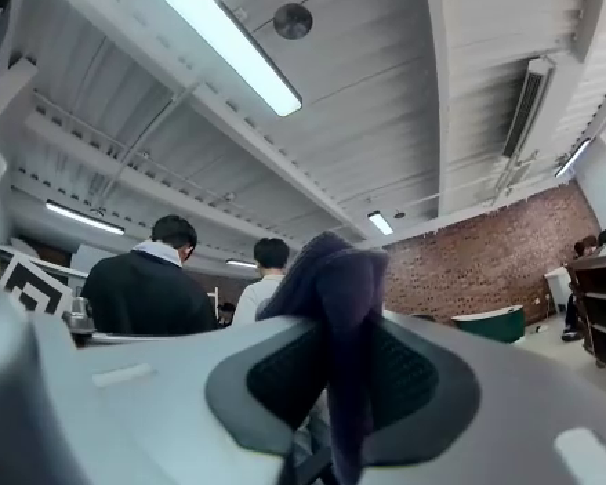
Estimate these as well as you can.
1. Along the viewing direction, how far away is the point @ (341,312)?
The point @ (341,312) lies at roughly 3.8 inches from the camera.
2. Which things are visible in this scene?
The scene shows ceiling lights, a brick wall, several people, a black-and-white square marker and a dark purple item near the gripper.
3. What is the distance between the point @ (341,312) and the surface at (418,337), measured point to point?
The Euclidean distance from the point @ (341,312) to the surface at (418,337) measures 1.4 inches.
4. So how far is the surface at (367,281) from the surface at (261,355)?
The direct distance between the surface at (367,281) and the surface at (261,355) works out to 2.1 inches.
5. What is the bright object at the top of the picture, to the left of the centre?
It is a long rectangular ceiling light that is switched on.
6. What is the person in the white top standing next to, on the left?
A person in dark clothing.
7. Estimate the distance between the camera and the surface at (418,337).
Relative to the camera, the surface at (418,337) sits at a depth of 2.7 inches.
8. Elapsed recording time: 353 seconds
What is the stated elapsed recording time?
353 seconds.
